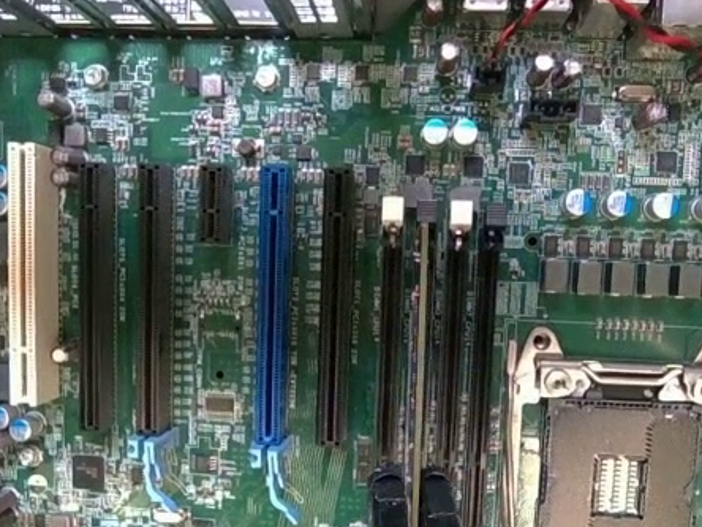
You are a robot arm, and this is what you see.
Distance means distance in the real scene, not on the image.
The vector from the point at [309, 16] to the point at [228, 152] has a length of 5.0 cm.
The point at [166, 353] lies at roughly 21.0 cm from the camera.
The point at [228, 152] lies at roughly 21.1 cm from the camera.
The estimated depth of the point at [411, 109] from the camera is 20.5 cm.
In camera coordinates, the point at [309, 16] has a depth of 19.0 cm.
